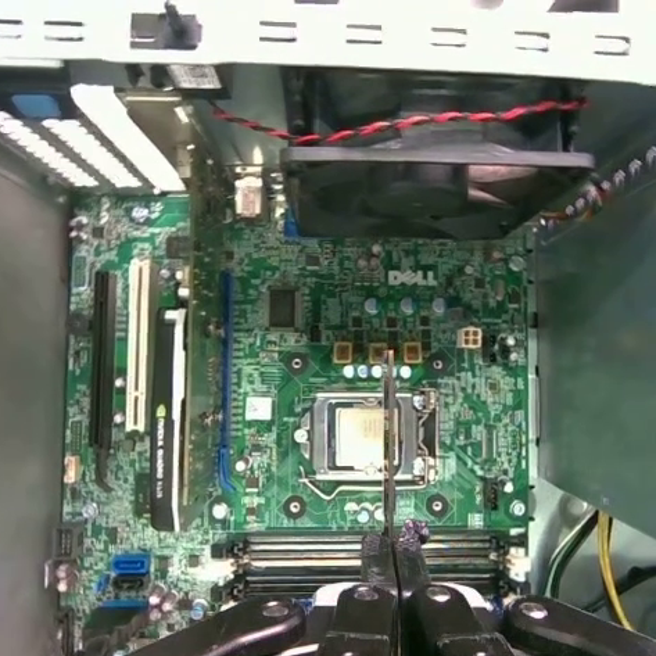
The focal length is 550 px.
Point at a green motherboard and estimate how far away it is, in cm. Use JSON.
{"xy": [280, 322], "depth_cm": 29.1}
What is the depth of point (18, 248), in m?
0.249
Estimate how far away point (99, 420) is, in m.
0.277
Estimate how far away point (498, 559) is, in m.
0.286
